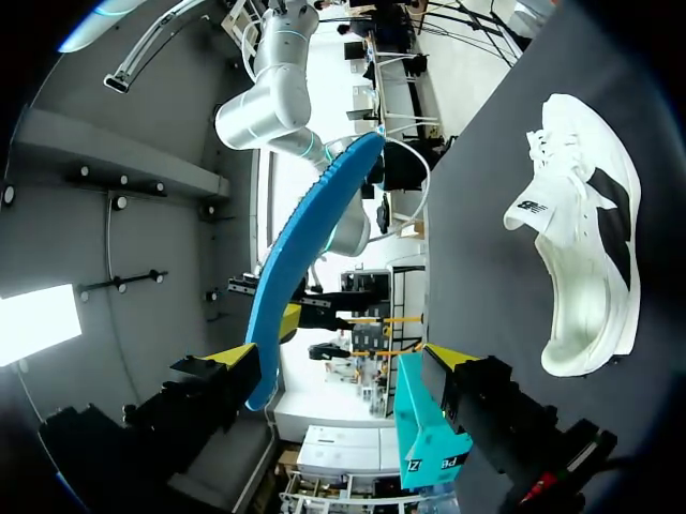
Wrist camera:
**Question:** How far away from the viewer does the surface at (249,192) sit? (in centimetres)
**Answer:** 301.5cm.

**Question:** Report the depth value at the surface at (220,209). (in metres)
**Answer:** 3.036m.

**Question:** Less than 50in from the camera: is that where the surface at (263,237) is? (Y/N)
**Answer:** N.

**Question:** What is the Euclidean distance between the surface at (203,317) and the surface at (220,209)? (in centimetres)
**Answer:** 163.5cm.

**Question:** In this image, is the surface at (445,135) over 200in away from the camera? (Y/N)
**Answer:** N.

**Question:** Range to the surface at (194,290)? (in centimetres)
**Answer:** 263.2cm.

